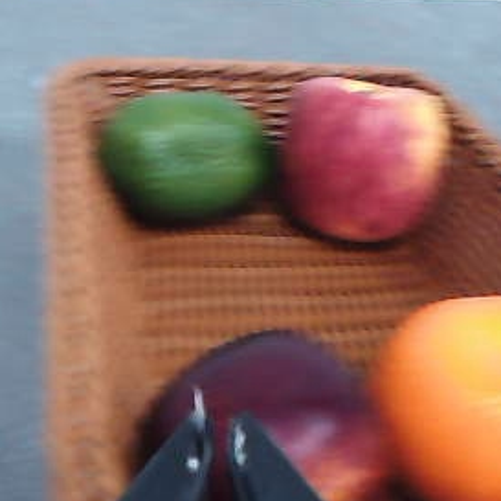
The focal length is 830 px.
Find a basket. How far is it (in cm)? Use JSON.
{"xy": [144, 298], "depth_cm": 33.6}
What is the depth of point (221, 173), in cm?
36.0
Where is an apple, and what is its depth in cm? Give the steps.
Location: (364, 151)
Opposite edges: (281, 150), (443, 173)
Size in pixels = sqrt((443 - 281)**2 + (173 - 150)**2) = 164 px
Real size ~ 7.1 cm
Distance = focal length * real size / size in pixels = 830 * 7.1 / 164 = 35.9 cm
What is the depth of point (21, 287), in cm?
35.3
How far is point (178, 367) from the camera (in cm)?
30.6
